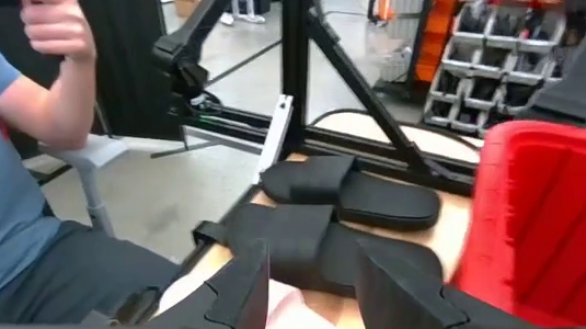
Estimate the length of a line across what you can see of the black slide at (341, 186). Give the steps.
Real size ~ 24.7 cm
Edge pixels: (270, 167), (438, 212)
Size in the image = sqrt((438 - 270)**2 + (212 - 167)**2) = 174 px
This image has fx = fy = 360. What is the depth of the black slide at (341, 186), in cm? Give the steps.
Depth = focal length * real size / size in the image = 360 * 24.7 / 174 = 51.1 cm
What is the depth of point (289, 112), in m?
0.586
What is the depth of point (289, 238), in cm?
40.3
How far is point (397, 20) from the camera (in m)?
2.470
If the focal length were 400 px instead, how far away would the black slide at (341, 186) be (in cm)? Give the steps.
Depth = focal length * real size / size in the image = 400 * 24.7 / 174 = 56.8 cm
